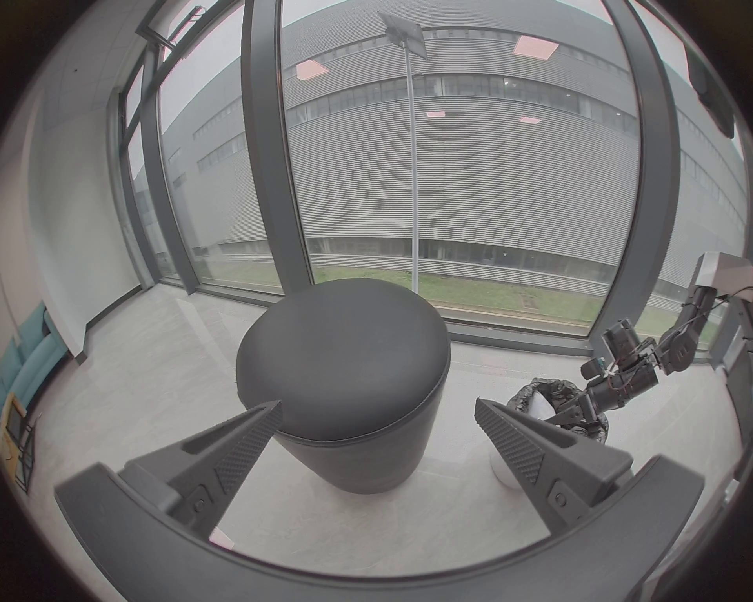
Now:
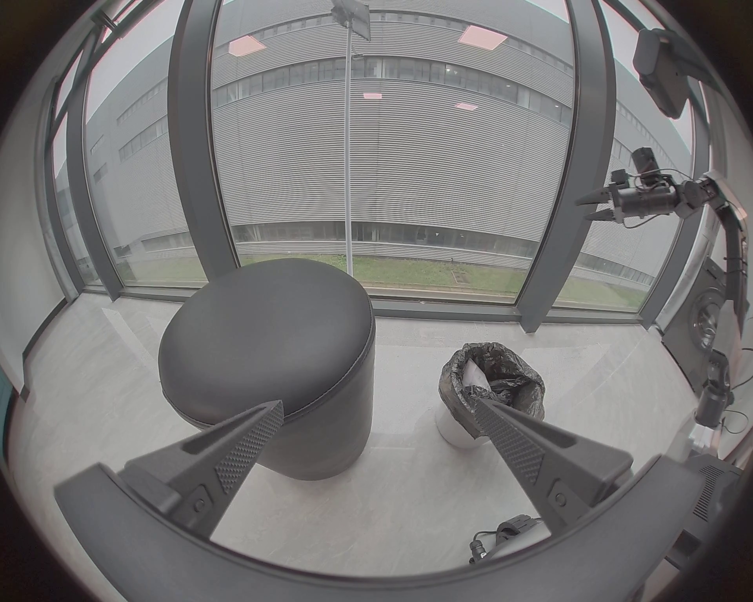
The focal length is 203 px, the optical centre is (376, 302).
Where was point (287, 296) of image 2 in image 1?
[363, 317]
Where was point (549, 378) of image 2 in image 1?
[614, 421]
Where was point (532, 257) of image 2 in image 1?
[608, 282]
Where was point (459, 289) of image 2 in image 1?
[527, 314]
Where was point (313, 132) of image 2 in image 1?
[381, 151]
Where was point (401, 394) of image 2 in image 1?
[458, 421]
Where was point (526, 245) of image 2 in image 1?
[601, 269]
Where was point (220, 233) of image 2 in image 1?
[296, 244]
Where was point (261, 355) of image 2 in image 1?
[336, 374]
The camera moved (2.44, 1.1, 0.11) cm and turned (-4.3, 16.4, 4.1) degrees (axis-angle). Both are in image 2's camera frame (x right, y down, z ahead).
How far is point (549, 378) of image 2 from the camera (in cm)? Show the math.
Match in image 1: (614, 421)
Lens distortion: too large to triangulate
Estimated depth ≈ 64.4 cm
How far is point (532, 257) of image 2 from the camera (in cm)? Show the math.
Match in image 1: (608, 282)
Lens distortion: too large to triangulate
Estimated depth ≈ 77.0 cm
